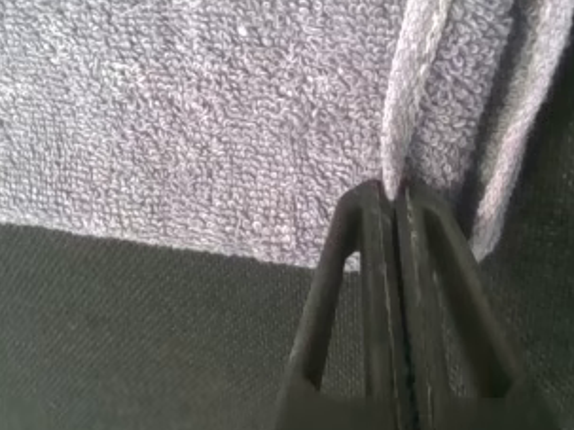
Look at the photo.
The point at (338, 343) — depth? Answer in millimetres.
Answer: 162 millimetres.
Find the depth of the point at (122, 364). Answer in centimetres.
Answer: 20 centimetres.
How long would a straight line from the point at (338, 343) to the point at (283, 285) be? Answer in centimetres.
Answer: 2 centimetres.
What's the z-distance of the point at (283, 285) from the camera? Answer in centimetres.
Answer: 16 centimetres.
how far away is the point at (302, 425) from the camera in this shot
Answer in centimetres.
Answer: 8 centimetres.
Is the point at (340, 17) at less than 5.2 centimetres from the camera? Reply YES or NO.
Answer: NO.
